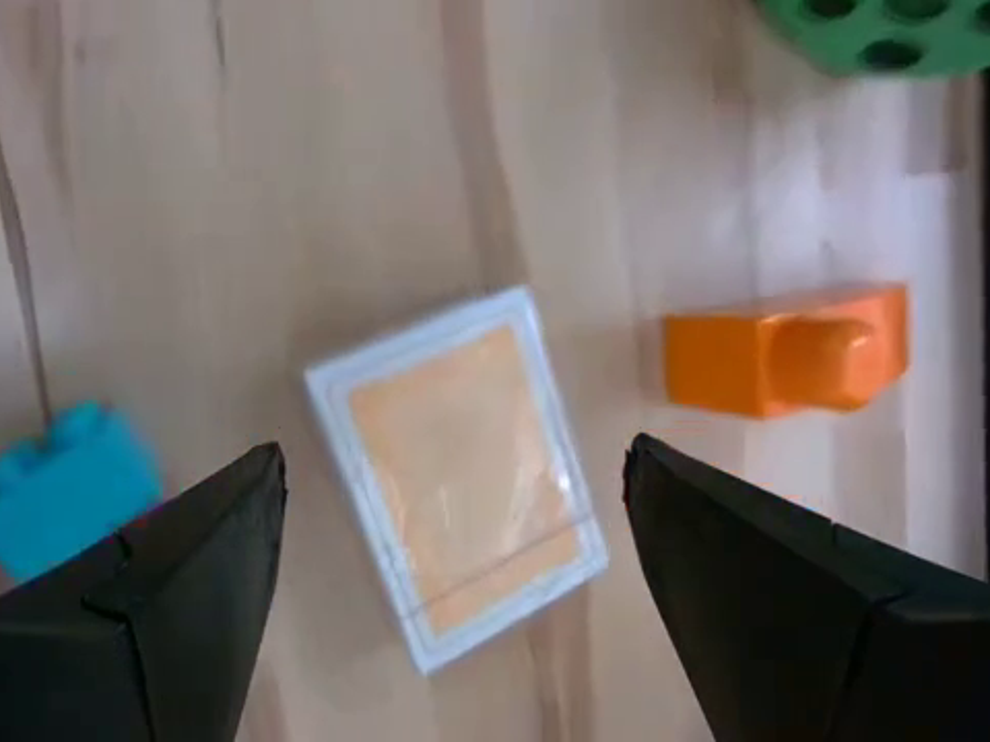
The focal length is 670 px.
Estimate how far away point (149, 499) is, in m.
0.15
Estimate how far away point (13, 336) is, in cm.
16.2
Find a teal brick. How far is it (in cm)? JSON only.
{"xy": [62, 489], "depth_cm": 14.0}
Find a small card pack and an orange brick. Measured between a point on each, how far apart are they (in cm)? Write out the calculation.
Small card pack: pixel (458, 473), depth ~ 18.8 cm
Orange brick: pixel (786, 353), depth ~ 19.0 cm
Gap across the image ~ 10.0 cm
Depth gap = 19.0 - 18.8 = 0.2 cm
Total distance = sqrt(gap across the image**2 + depth gap**2) = sqrt(10.0**2 + 0.2**2) = 10.0 cm
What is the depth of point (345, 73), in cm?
18.4
